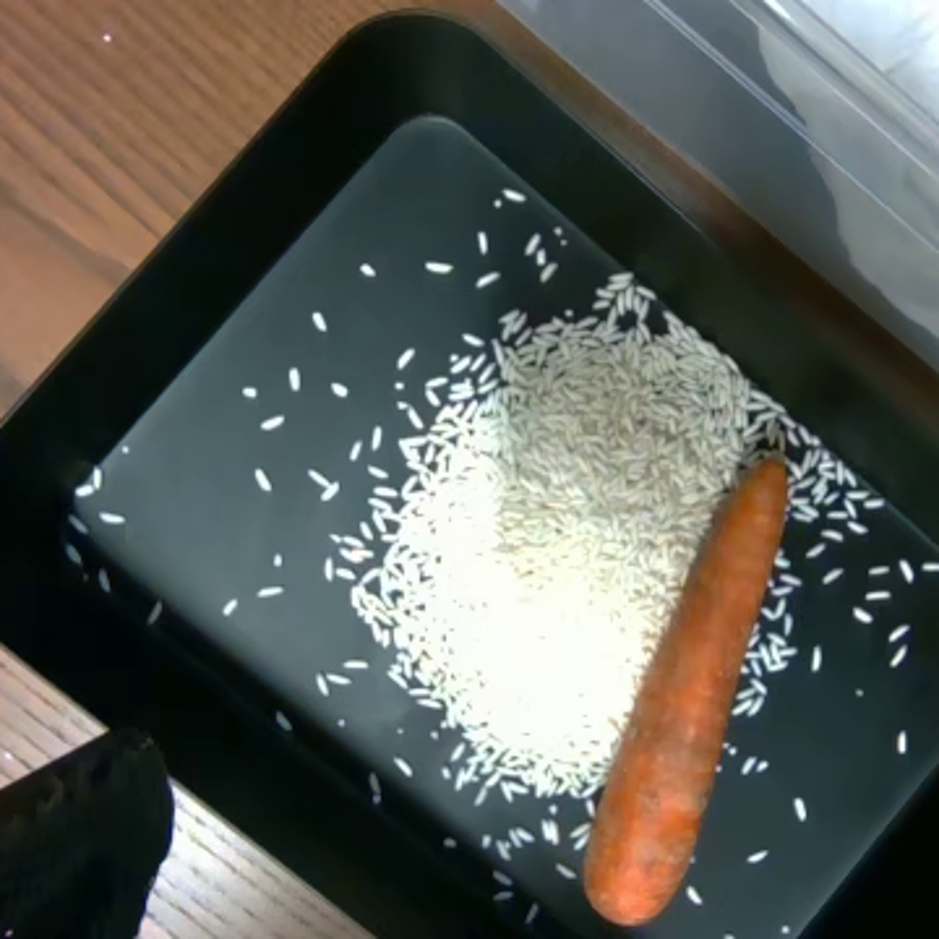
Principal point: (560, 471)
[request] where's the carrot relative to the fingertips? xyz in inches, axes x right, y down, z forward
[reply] (1.0, 2.0, 5.0)
